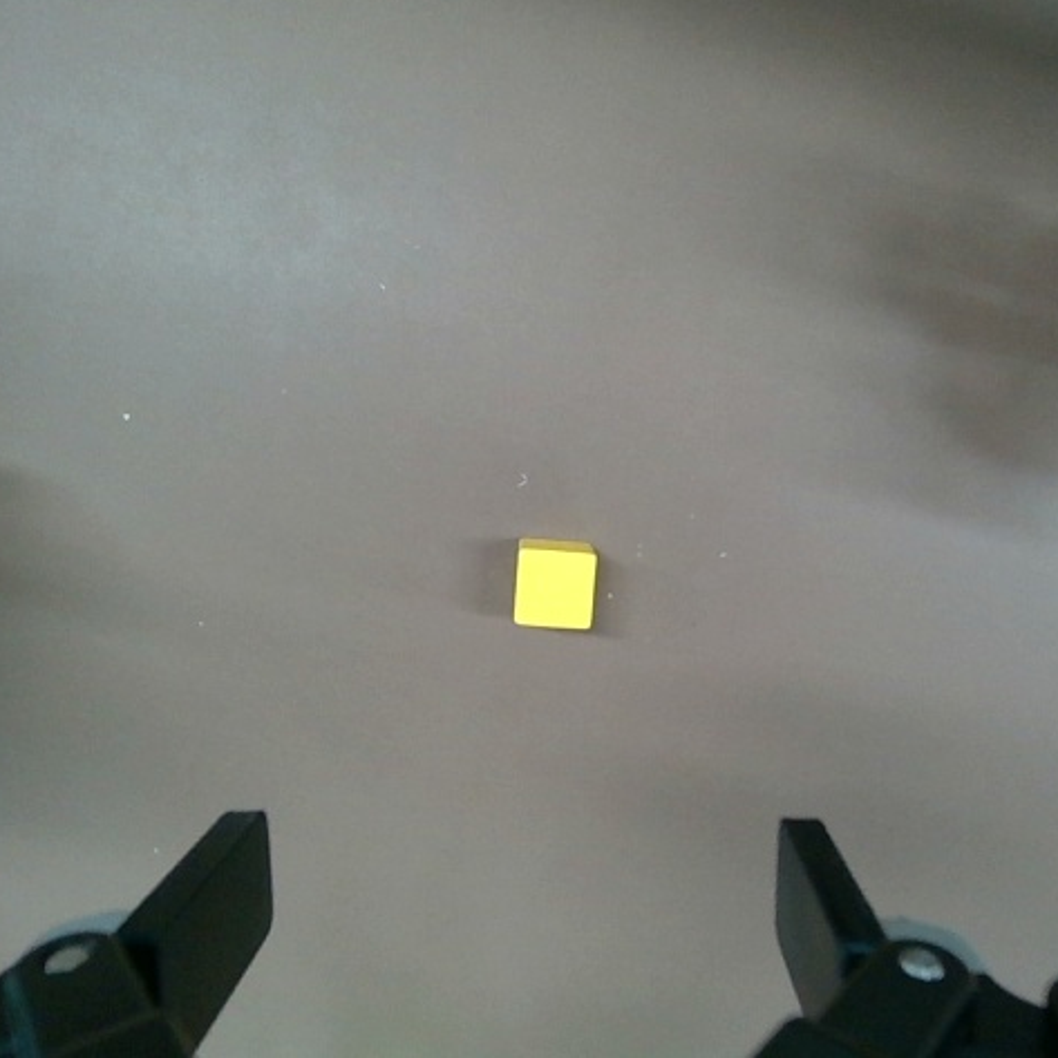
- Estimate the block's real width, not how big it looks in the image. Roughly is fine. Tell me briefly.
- A grasp on the block requires a jaw opening of about 5 cm.
